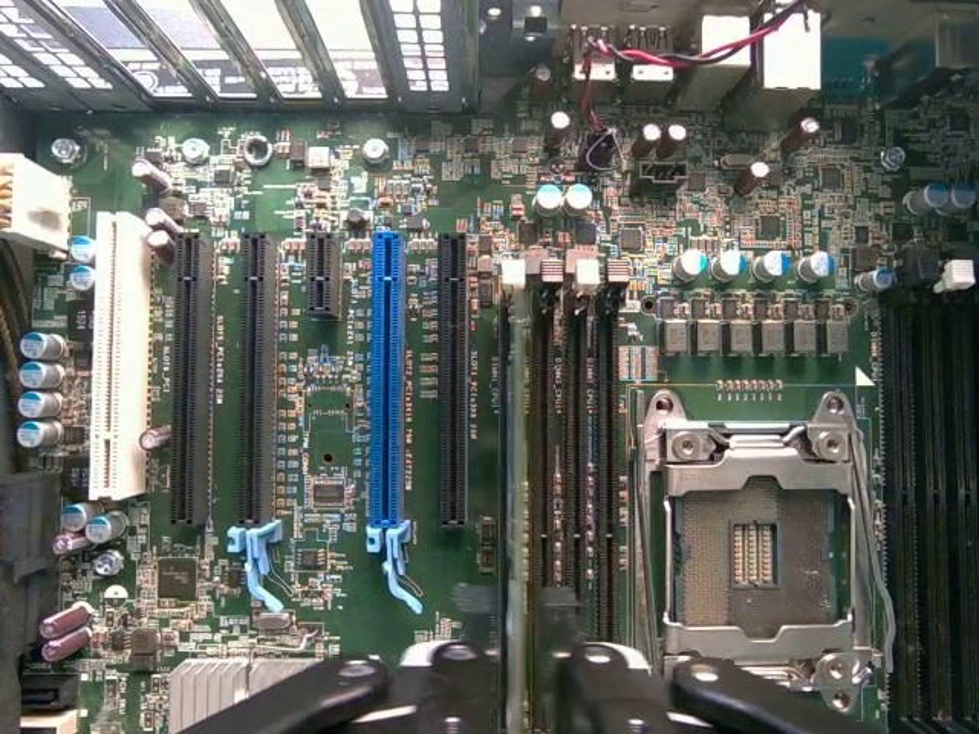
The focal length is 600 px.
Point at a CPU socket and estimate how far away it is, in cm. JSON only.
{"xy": [757, 535], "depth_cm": 19.2}
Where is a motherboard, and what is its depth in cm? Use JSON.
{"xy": [337, 459], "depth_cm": 19.3}
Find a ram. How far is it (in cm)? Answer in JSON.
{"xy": [520, 459], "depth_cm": 19.2}
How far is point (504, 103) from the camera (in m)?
0.199
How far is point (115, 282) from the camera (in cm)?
18.0
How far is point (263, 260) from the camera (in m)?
0.186
